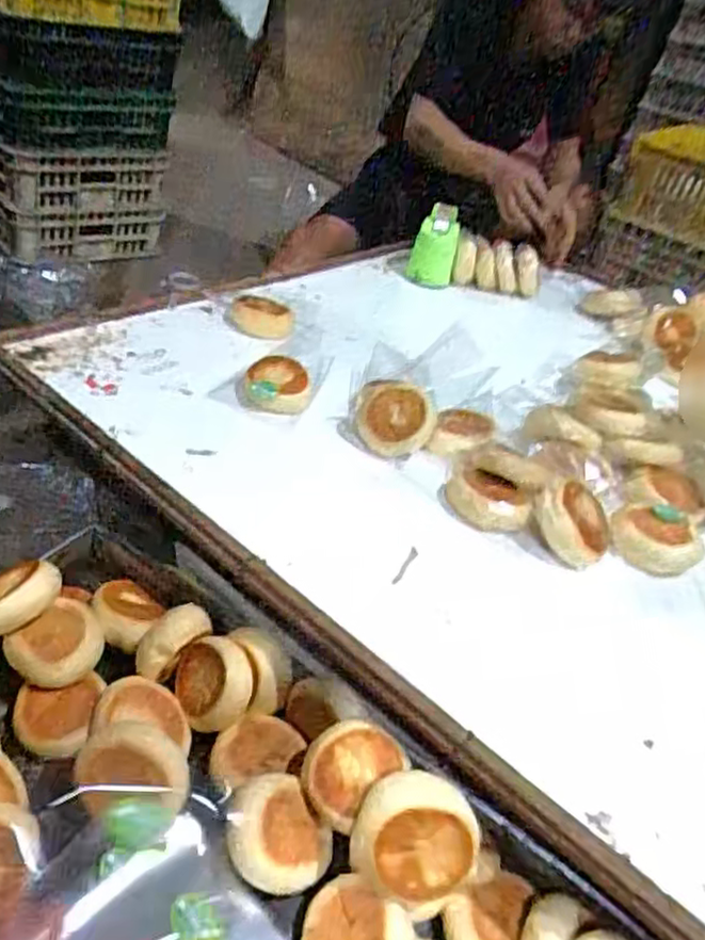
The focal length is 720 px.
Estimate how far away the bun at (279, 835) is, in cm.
62.7
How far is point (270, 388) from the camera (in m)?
0.96
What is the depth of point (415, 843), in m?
0.57
